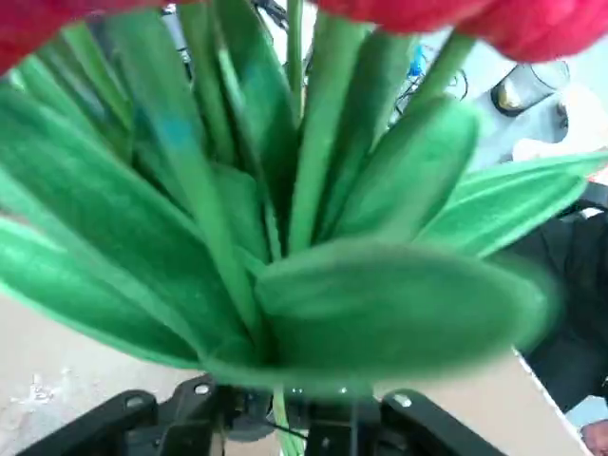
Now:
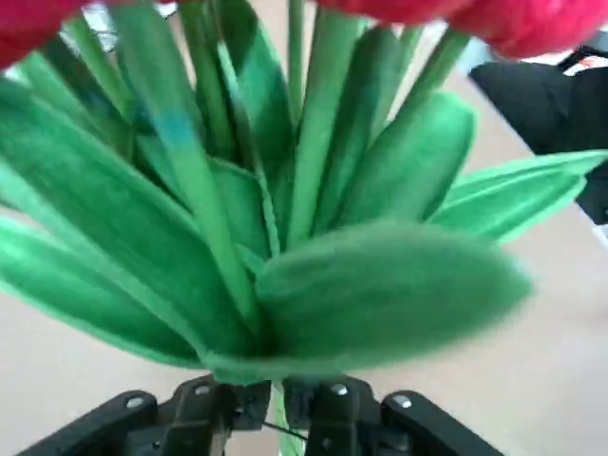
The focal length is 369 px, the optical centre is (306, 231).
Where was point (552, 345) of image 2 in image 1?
out of view
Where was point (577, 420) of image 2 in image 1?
out of view
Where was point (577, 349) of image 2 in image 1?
out of view
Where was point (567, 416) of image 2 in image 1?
out of view
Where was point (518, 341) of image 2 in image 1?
out of view
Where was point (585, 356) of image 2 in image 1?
out of view
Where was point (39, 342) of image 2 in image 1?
out of view
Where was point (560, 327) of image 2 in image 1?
out of view
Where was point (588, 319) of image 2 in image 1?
out of view
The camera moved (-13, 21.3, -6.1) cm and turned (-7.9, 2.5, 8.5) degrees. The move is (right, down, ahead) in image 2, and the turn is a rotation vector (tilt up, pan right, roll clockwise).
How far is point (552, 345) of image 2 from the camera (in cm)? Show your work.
Same point in image 1: out of view, so can't triangulate
Depth by eye ≈ 75.1 cm
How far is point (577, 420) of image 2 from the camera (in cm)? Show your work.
Same point in image 1: out of view, so can't triangulate
Depth by eye ≈ 73.0 cm
